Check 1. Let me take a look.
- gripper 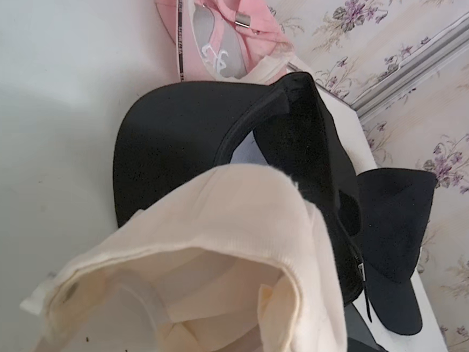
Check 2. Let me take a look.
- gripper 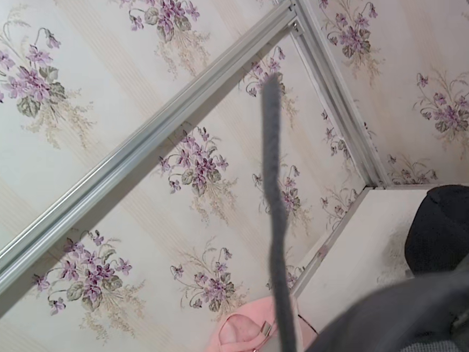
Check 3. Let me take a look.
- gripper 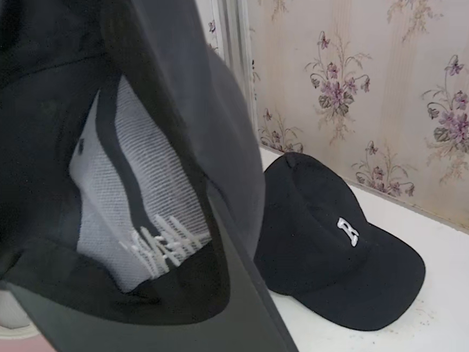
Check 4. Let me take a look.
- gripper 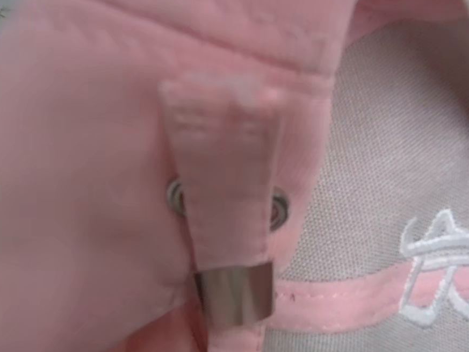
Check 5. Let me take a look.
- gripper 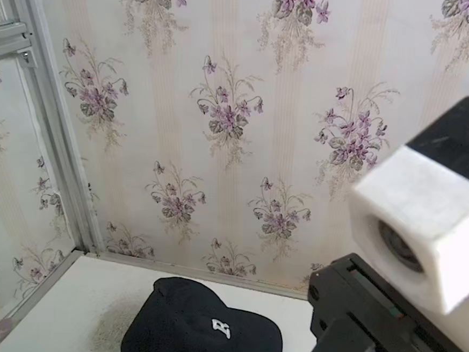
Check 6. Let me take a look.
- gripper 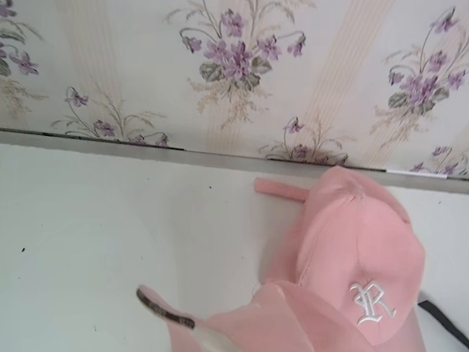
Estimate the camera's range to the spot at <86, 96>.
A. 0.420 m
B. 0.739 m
A. 0.420 m
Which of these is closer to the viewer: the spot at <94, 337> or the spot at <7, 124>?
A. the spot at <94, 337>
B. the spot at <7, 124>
A. the spot at <94, 337>
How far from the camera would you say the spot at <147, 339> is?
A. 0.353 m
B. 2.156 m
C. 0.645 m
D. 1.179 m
A. 0.353 m
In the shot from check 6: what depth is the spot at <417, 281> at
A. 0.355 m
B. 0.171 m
A. 0.355 m
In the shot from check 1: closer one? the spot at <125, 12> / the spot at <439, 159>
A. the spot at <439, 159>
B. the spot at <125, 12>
B. the spot at <125, 12>
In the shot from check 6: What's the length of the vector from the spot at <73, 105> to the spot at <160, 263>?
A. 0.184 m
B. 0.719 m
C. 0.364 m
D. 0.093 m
A. 0.184 m
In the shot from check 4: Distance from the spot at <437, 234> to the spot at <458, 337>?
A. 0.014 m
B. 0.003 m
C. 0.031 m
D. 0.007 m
C. 0.031 m
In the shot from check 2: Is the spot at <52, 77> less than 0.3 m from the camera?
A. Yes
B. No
B. No
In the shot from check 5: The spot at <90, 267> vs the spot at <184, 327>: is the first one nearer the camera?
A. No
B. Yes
A. No
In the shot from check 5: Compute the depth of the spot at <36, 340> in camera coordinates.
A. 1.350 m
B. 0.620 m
B. 0.620 m
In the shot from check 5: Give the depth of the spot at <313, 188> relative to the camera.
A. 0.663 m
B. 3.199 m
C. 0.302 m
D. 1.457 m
A. 0.663 m
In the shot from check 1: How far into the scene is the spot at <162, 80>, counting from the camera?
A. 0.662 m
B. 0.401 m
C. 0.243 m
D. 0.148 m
B. 0.401 m
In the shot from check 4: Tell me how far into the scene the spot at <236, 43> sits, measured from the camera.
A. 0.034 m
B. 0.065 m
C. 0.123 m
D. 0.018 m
B. 0.065 m
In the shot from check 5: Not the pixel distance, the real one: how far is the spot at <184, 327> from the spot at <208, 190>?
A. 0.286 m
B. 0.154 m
A. 0.286 m
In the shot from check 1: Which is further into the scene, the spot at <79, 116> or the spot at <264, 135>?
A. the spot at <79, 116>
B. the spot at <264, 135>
B. the spot at <264, 135>
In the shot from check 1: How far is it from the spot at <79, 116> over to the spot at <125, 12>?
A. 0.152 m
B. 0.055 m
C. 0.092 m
A. 0.152 m
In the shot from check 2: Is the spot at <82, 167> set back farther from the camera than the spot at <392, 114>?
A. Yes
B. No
B. No
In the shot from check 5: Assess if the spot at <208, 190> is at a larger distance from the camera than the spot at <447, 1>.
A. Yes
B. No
A. Yes
